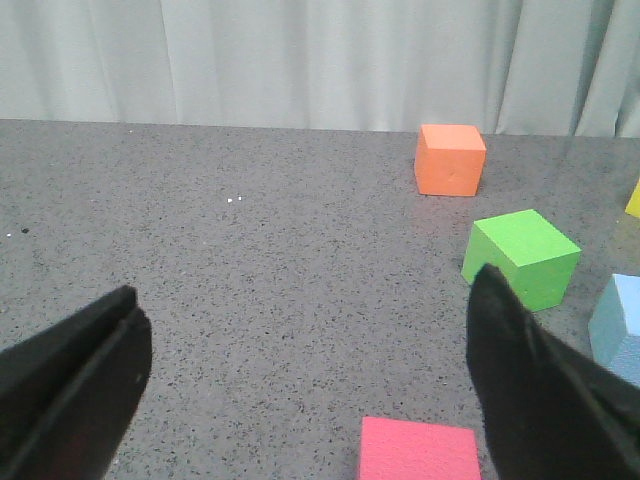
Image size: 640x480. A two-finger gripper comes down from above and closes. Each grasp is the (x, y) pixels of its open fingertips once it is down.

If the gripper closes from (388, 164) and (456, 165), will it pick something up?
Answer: No

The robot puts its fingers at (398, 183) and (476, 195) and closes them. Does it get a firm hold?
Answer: No

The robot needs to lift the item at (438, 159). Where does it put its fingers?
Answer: [[416, 147], [484, 176]]

